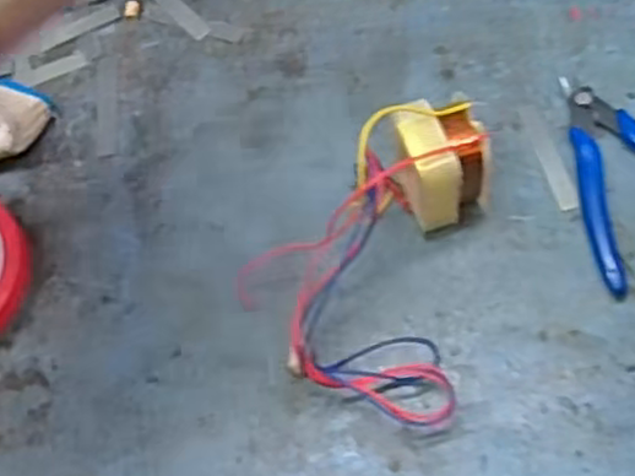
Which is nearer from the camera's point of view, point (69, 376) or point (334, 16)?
point (69, 376)

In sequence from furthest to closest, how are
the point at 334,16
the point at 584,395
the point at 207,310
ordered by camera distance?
the point at 334,16 → the point at 207,310 → the point at 584,395

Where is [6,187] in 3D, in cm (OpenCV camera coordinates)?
(-16.6, -2.9, 49.8)

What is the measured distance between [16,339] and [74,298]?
32 mm

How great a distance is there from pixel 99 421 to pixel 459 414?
168 millimetres

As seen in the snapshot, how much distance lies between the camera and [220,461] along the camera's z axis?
1.349 ft

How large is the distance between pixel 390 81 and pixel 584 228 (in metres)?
0.141

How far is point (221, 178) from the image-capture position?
0.478 metres

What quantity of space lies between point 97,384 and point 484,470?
0.189 m

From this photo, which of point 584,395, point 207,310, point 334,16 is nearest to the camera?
point 584,395

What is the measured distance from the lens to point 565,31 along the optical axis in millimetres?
472

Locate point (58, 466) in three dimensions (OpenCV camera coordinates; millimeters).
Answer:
(-115, 102, 427)

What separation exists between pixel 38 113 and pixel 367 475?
0.272m

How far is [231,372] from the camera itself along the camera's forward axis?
428 millimetres

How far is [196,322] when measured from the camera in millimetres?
443

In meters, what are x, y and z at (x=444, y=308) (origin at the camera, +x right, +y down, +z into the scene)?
(0.062, 0.034, 0.420)

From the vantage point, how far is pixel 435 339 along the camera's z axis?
41.5cm

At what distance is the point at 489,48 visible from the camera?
1.571 feet

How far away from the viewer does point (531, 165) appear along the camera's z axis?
44.6 centimetres

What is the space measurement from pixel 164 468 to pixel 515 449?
0.520 feet

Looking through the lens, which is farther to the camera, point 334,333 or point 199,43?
point 199,43

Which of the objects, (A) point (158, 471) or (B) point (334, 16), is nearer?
(A) point (158, 471)

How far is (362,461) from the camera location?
0.397 m
